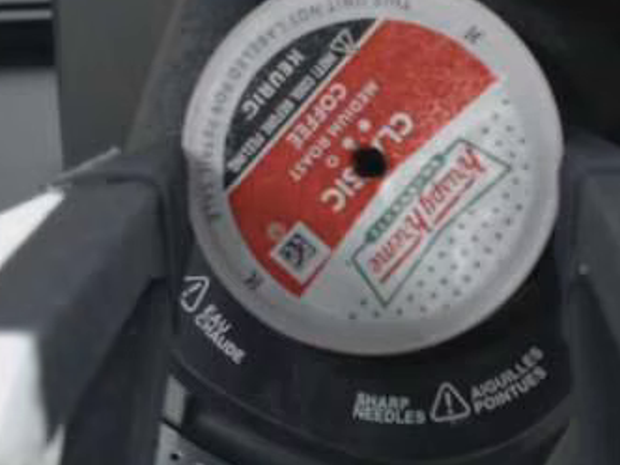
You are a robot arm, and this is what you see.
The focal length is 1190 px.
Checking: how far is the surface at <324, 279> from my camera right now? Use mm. Approx. 125 mm
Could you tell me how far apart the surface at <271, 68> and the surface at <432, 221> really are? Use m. Approx. 0.023 m
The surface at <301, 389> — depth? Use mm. Approx. 190 mm
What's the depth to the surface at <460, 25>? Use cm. Approx. 12.0 cm
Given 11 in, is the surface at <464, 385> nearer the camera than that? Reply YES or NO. YES
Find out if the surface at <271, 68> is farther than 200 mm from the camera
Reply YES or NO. NO
